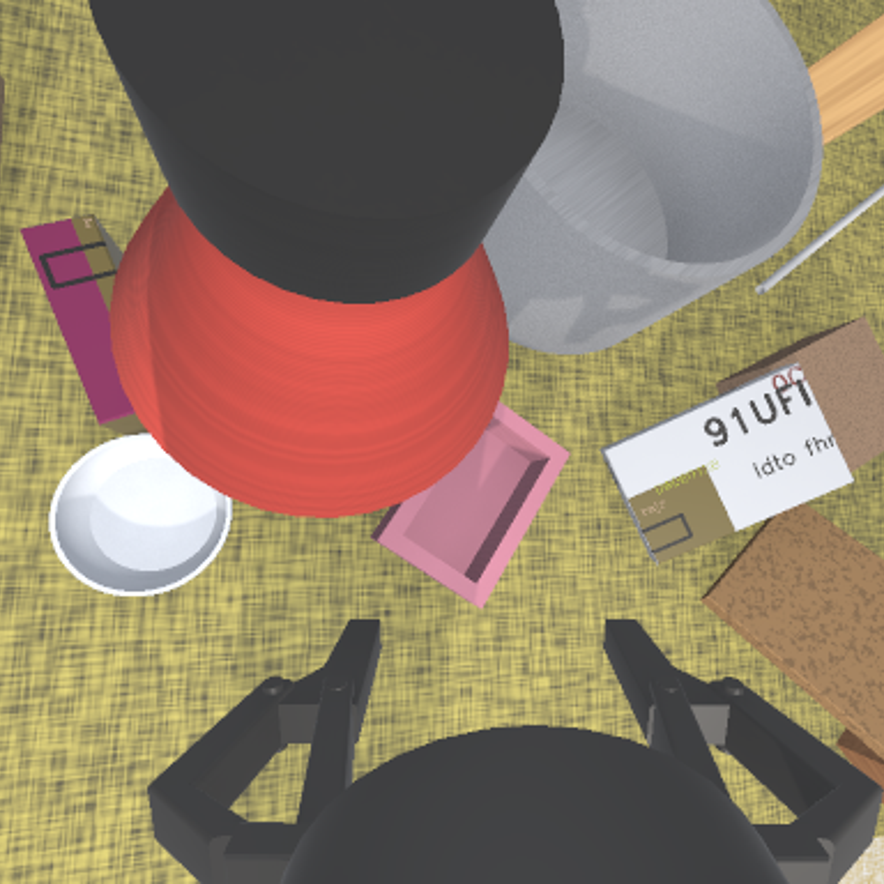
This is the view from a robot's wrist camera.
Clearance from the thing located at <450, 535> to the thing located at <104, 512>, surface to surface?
5.4 centimetres
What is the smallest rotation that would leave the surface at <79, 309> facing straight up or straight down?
0 degrees
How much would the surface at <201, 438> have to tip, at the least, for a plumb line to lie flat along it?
28 degrees
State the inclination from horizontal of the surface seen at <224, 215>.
90 degrees
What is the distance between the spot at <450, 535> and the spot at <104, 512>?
13.3 centimetres
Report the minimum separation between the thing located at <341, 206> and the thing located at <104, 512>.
0.7 centimetres
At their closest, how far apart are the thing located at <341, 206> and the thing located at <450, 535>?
0.8 centimetres
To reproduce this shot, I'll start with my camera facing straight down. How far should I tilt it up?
16 degrees
